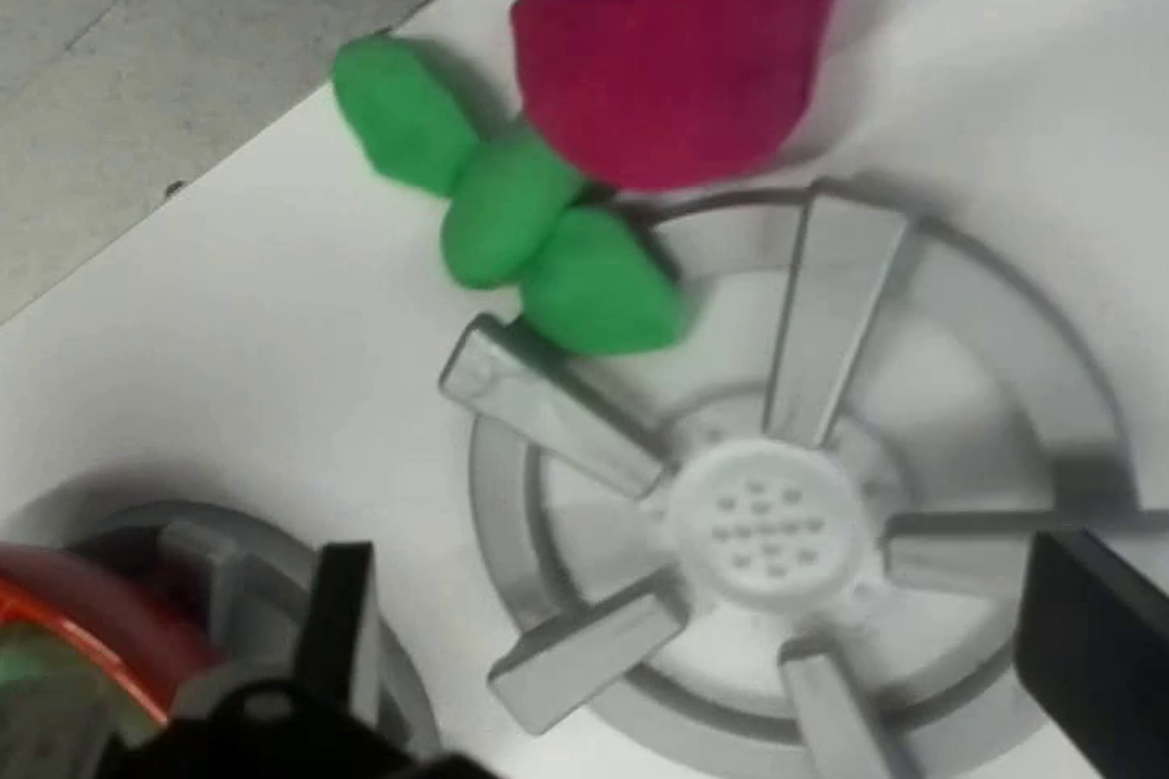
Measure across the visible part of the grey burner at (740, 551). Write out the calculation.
Real span ≈ 13.9 cm
Edge pixels: (497, 691), (1083, 355)
Apparent span = √((1083 - 497)² + (691 - 355)²) = 675 px
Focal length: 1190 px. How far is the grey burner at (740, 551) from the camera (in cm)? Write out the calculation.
Depth = focal length × real span / apparent span = 1190 × 13.9 / 675 = 24.5 cm
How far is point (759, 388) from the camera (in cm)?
23.4
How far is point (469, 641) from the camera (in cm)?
29.6
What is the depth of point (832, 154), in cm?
22.1
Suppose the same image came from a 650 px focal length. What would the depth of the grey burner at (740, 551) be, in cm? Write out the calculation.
Depth = focal length × real span / apparent span = 650 × 13.9 / 675 = 13.4 cm
